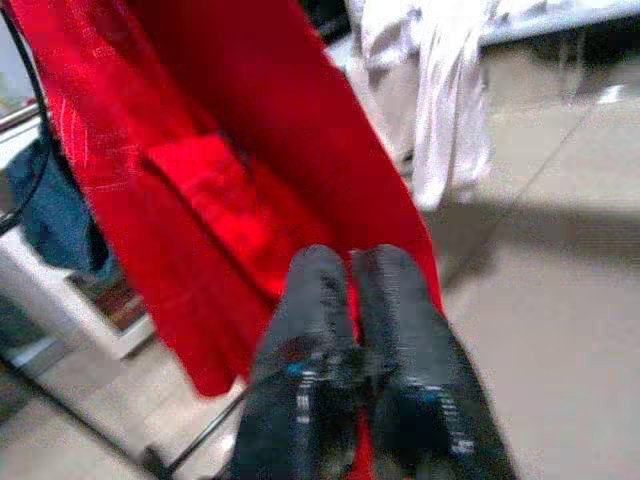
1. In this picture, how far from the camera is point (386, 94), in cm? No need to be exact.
I'd say 81cm.
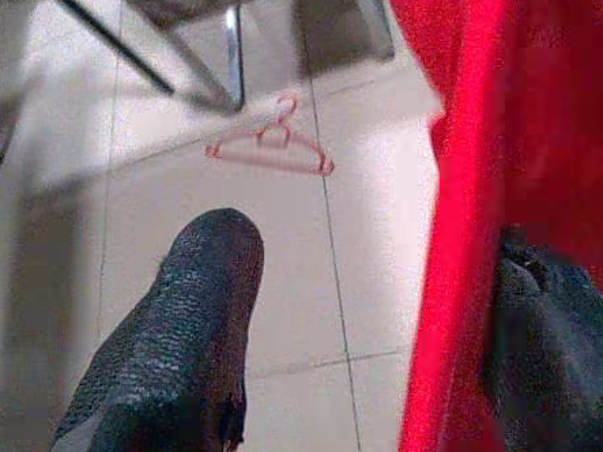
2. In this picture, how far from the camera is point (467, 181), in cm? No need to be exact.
I'd say 7cm.
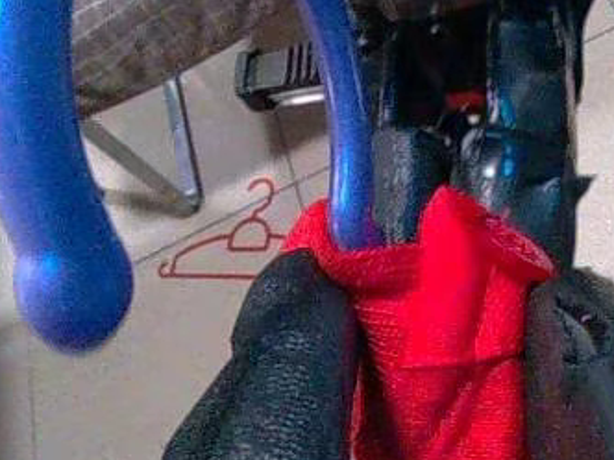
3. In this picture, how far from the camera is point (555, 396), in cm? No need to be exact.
I'd say 8cm.
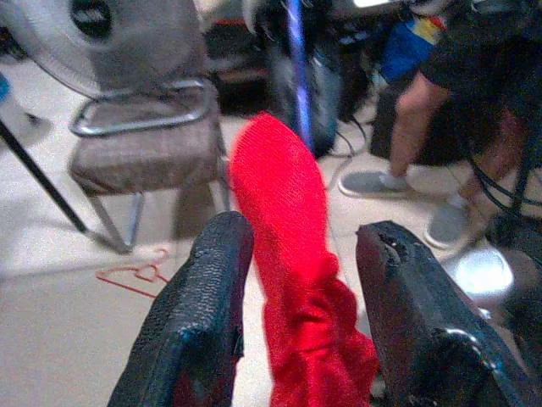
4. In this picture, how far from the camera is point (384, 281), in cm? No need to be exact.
I'd say 8cm.
